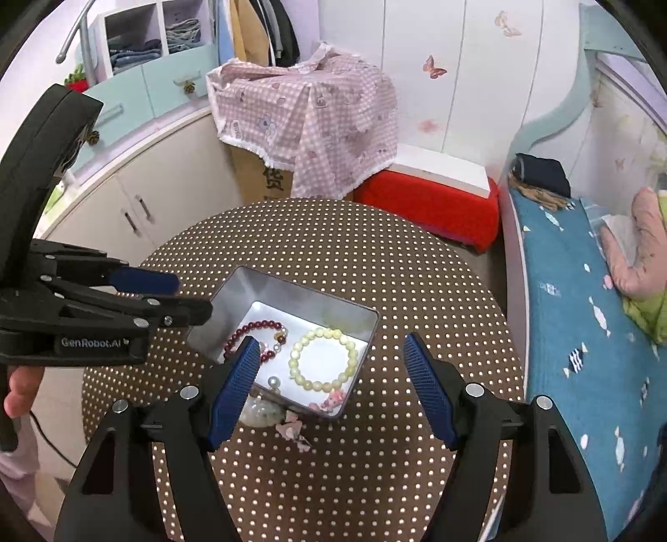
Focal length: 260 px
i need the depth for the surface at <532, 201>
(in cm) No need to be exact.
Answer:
91
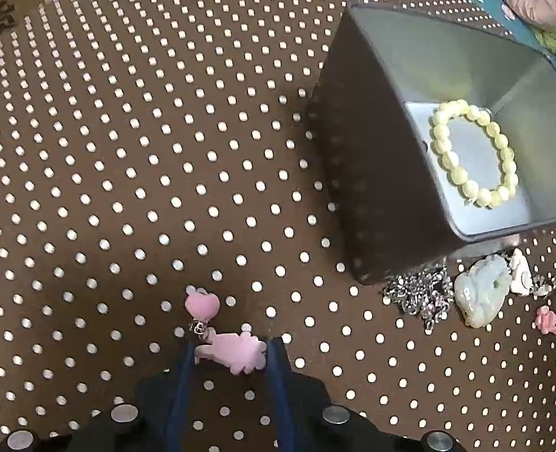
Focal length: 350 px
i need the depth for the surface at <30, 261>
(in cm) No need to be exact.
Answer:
12
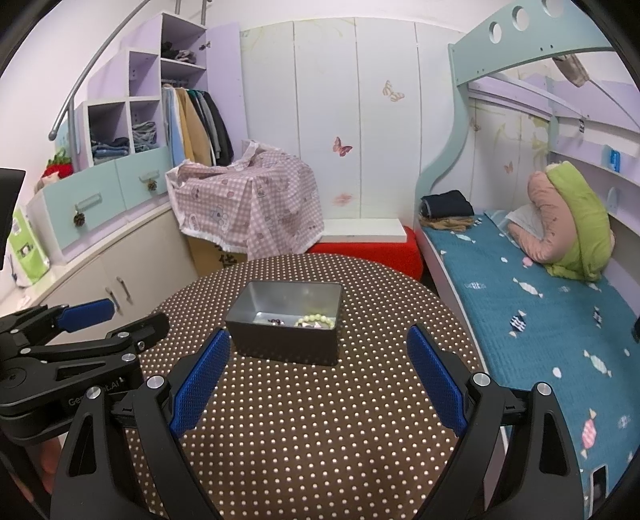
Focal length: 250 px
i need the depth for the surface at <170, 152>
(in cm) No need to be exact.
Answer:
104
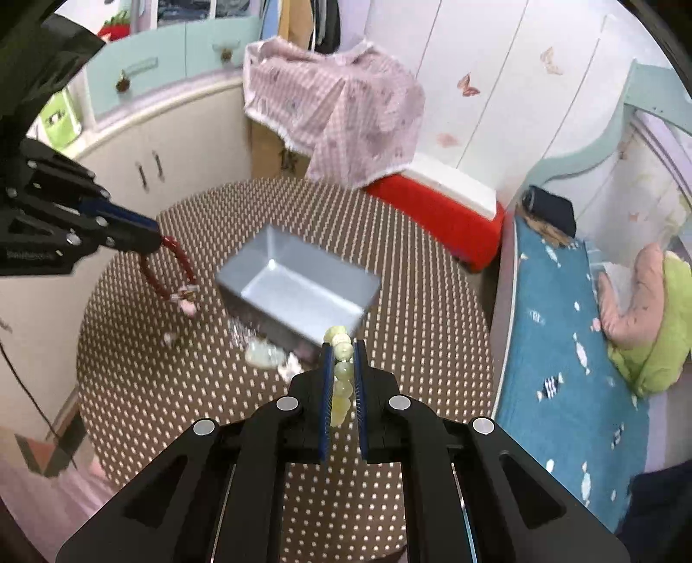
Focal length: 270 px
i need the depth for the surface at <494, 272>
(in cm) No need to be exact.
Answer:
139
